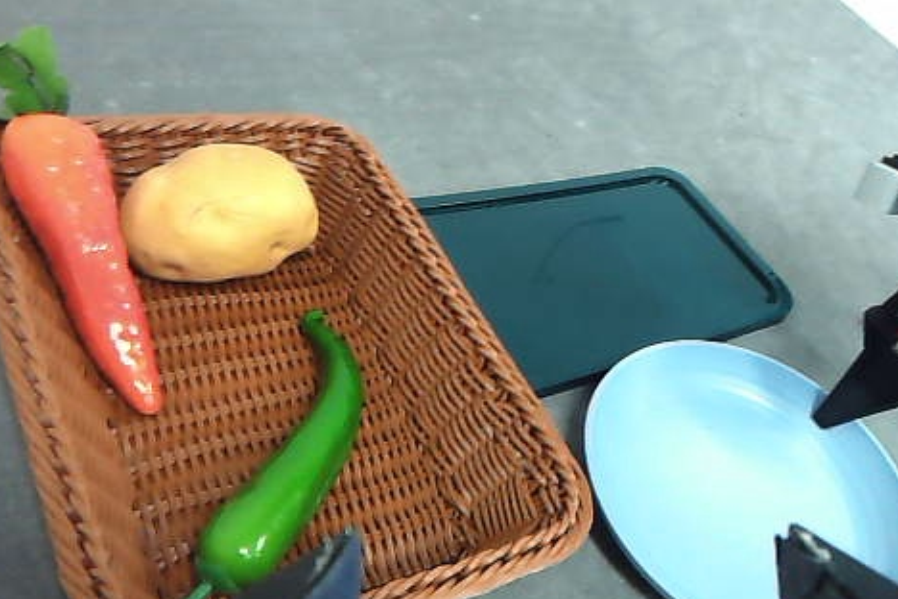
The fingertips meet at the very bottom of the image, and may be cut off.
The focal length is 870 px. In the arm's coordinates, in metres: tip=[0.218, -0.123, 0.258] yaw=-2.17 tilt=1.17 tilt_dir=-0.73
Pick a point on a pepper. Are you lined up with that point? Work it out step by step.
Pepper: at (258, 525)
Spot straight below the gripper: below the picture
Gap right in the picture ≈ -0.067 m
Gap up in the picture ≈ 0.135 m
Picture right, in the arm's axes = (cos(yaw), sin(yaw)) = (cos(-2.17), sin(-2.17)) = (-0.564, -0.826)
Picture up, in the arm's axes = (-sin(yaw), cos(yaw)) = (0.826, -0.564)
Move = gap right × picture right + gap up × picture up = -0.067 × (-0.564, -0.826) + 0.135 × (0.826, -0.564) = (0.149, -0.021) m
Target = tip + move = (0.218, -0.123) + (0.149, -0.021) = (0.367, -0.144) m
Length of the move = √(0.149² + (-0.021)²) = 0.150 m
Lined up (within 0.02 m)? 0.150 ≥ 0.02, so no
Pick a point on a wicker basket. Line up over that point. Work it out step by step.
Wicker basket: at (463, 486)
Spot straight below the gripper: below the picture
Gap right in the picture ≈ 0.015 m
Gap up in the picture ≈ 0.193 m
Picture right, in the arm's axes = (cos(yaw), sin(yaw)) = (cos(-2.17), sin(-2.17)) = (-0.564, -0.826)
Picture up, in the arm's axes = (-sin(yaw), cos(yaw)) = (0.826, -0.564)
Move = gap right × picture right + gap up × picture up = 0.015 × (-0.564, -0.826) + 0.193 × (0.826, -0.564) = (0.151, -0.121) m
Target = tip + move = (0.218, -0.123) + (0.151, -0.121) = (0.369, -0.244) m
Length of the move = √(0.151² + (-0.121)²) = 0.193 m
Lined up already (within 0.02 m)? 0.193 ≥ 0.02, so no
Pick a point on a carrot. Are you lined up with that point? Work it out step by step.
Carrot: at (52, 160)
Spot straight below the gripper: below the picture
Gap right in the picture ≈ -0.190 m
Gap up in the picture ≈ 0.272 m
Picture right, in the arm's axes = (cos(yaw), sin(yaw)) = (cos(-2.17), sin(-2.17)) = (-0.564, -0.826)
Picture up, in the arm's axes = (-sin(yaw), cos(yaw)) = (0.826, -0.564)
Move = gap right × picture right + gap up × picture up = -0.190 × (-0.564, -0.826) + 0.272 × (0.826, -0.564) = (0.332, 0.004) m
Target = tip + move = (0.218, -0.123) + (0.332, 0.004) = (0.550, -0.119) m
Length of the move = √(0.332² + 0.004²) = 0.332 m
Lined up (within 0.02 m)? 0.332 ≥ 0.02, so no
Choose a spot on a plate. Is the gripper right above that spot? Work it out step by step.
Plate: at (708, 455)
Spot straight below the gripper: below the picture
Gap right in the picture ≈ 0.157 m
Gap up in the picture ≈ 0.262 m
Picture right, in the arm's axes = (cos(yaw), sin(yaw)) = (cos(-2.17), sin(-2.17)) = (-0.564, -0.826)
Picture up, in the arm's axes = (-sin(yaw), cos(yaw)) = (0.826, -0.564)
Move = gap right × picture right + gap up × picture up = 0.157 × (-0.564, -0.826) + 0.262 × (0.826, -0.564) = (0.128, -0.277) m
Target = tip + move = (0.218, -0.123) + (0.128, -0.277) = (0.346, -0.400) m
Length of the move = √(0.128² + (-0.277)²) = 0.305 m
Lined up (within 0.02 m)? 0.305 ≥ 0.02, so no
